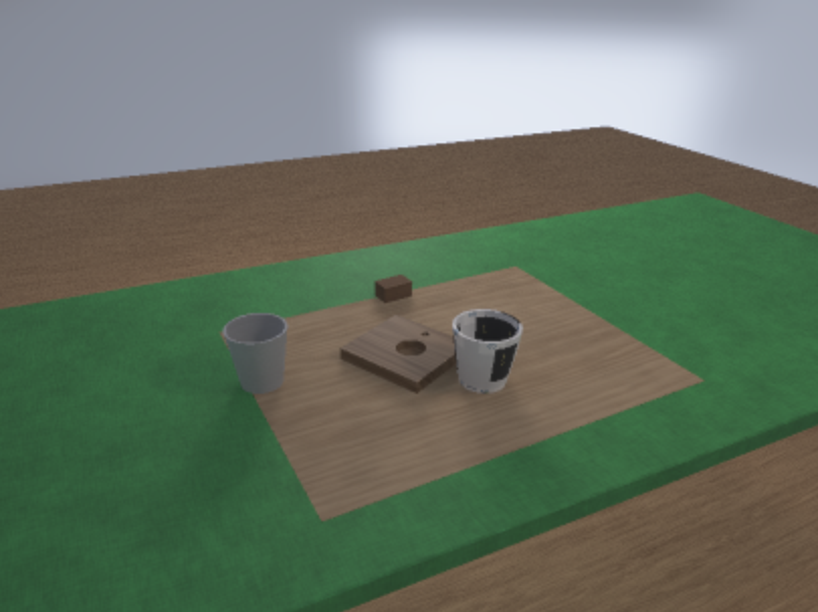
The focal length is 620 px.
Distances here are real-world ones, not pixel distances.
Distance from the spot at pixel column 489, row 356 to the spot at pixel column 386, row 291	28.6 cm
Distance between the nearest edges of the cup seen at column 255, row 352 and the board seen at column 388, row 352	8.0 cm
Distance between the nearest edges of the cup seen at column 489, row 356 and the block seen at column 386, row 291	21.0 cm
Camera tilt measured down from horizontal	28 deg
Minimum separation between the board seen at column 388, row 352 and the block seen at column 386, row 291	7.0 cm
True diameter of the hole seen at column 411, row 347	4.1 cm
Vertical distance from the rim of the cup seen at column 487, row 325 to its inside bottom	7.6 cm
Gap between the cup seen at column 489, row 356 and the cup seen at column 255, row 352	20.1 cm
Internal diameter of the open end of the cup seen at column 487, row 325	7.7 cm
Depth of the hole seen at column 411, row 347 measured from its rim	1.3 cm
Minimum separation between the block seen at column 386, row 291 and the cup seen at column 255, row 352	23.4 cm
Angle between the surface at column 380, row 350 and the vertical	90 deg
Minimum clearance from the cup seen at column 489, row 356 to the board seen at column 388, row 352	1.4 cm
